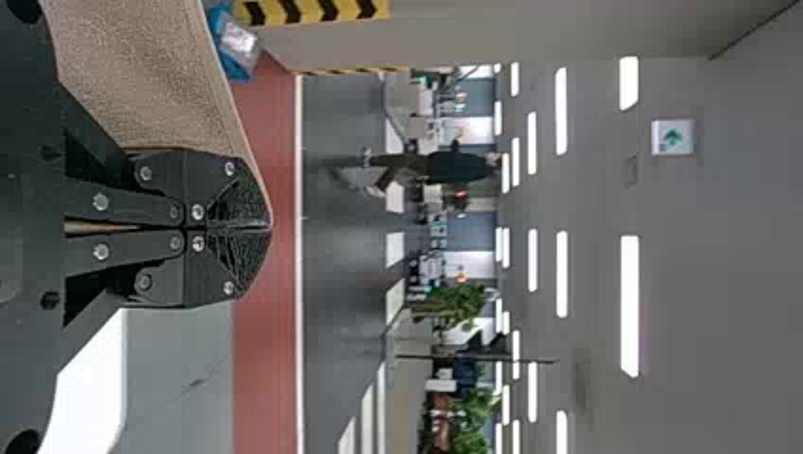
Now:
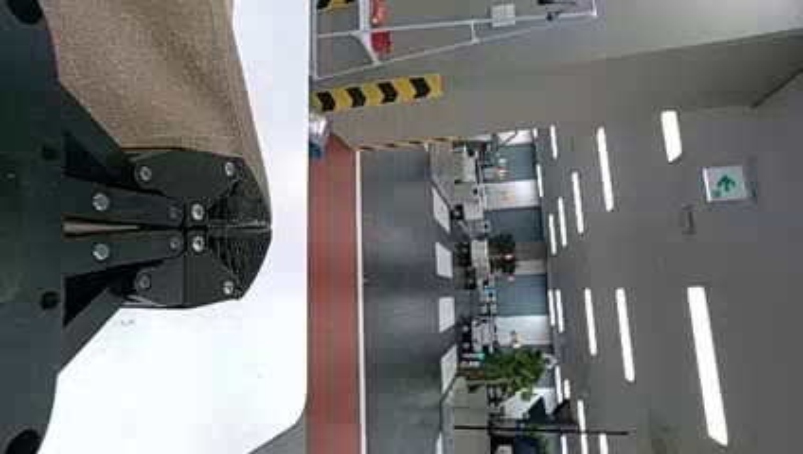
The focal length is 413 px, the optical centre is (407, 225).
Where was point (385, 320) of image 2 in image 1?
[327, 257]
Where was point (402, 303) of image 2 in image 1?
[347, 240]
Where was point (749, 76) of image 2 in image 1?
[712, 25]
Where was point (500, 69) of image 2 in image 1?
out of view
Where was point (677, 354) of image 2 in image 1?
[605, 296]
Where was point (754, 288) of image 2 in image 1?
[682, 241]
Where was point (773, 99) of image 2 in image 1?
[730, 52]
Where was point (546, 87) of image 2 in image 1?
[504, 19]
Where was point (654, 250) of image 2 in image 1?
[597, 197]
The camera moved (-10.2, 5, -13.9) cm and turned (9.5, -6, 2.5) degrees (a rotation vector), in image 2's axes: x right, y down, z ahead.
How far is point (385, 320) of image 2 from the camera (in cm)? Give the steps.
Match in image 1: (327, 257)
Lens distortion: small
With the camera's turn undone = (327, 257) rotated by (-9.5, 6, -2.5) degrees = (373, 329)
Disparity in x = 373 - 385 = -12 px
Pixels from centre = 373 - 407 = -34 px
Depth = (focal length * move right - pixels from centre * move ahead) / disparity = (413 * (-10.2) - (-34) * (-13.9)) / (-12) = (-4212.6 - 472.6) / (-12) = -4685.2 / (-12) = 390.4 cm
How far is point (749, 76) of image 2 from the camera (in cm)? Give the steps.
Match in image 1: (712, 25)
Lens distortion: small
With the camera's turn undone = (712, 25) rotated by (-9.5, 6, -2.5) degrees = (752, 77)
Disparity in x = 752 - 749 = 3 px, too small to triangulate
Depth ~ 223.9 cm
